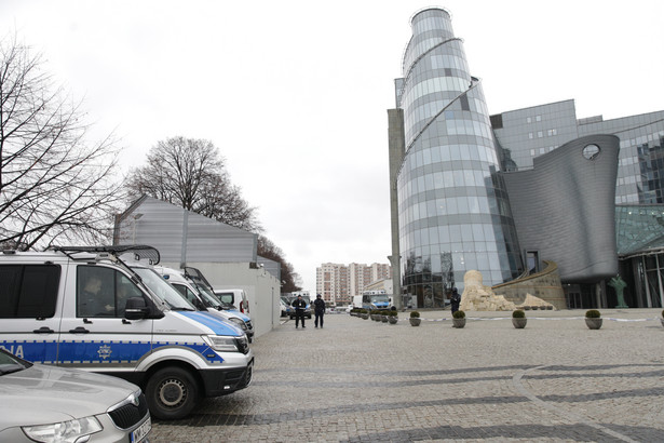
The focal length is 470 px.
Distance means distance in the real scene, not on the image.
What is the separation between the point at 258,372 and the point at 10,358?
6.04 metres

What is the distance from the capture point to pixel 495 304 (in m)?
40.5

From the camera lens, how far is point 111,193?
1316cm

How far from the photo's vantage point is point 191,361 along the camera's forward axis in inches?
227

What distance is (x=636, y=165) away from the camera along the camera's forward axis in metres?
75.7

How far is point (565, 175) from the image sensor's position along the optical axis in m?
55.8

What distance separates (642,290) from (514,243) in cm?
1481

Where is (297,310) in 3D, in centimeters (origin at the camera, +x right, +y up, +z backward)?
(-198, -511, -2688)

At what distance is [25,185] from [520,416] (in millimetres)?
12664

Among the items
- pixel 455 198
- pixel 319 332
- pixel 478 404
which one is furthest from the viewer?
pixel 455 198

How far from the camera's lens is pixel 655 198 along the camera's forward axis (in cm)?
7294

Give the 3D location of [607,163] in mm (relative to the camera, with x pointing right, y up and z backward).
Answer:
(30627, 6426, -52156)

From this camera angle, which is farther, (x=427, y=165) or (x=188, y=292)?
(x=427, y=165)

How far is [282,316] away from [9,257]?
1741 inches

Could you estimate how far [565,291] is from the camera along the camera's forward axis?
57531 mm

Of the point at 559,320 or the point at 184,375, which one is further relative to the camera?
the point at 559,320

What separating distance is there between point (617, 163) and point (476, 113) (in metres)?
16.5

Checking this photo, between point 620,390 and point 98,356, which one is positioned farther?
point 620,390

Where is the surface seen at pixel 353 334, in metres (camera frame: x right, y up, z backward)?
(0.94, -4.90, -20.36)

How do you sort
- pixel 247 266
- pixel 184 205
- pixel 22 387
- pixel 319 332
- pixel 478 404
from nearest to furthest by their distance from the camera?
pixel 22 387 < pixel 478 404 < pixel 247 266 < pixel 319 332 < pixel 184 205

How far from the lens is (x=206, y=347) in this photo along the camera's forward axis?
5.85 metres

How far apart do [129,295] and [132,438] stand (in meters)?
2.82

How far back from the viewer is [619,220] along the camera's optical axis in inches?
2197
